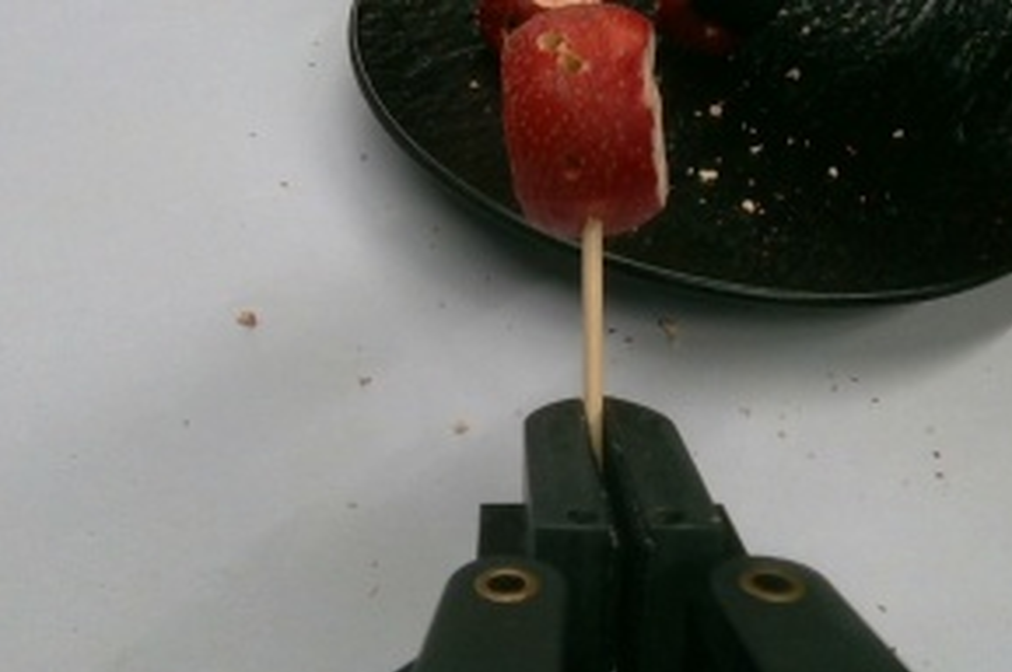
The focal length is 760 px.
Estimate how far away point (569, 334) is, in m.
0.177
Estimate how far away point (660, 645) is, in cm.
7.7
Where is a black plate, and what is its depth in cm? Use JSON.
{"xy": [884, 145], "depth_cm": 21.2}
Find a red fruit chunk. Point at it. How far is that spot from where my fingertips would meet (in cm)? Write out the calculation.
Where the fingertips would meet: pixel (577, 470), depth: about 11.4 cm
Red fruit chunk: pixel (579, 96), depth: about 9.4 cm
Forward = object depth - fingertip depth = 9.4 - 11.4 = -2.0 cm
Right of the fingertips: about -0.1 cm
Down from the fingertips: about -4.8 cm
Total distance = sqrt(forward^2 + right^2 + down^2) = sqrt((-2.0)^2 + (-0.1)^2 + (-4.8)^2) = 5.2 cm
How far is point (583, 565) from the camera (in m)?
0.078
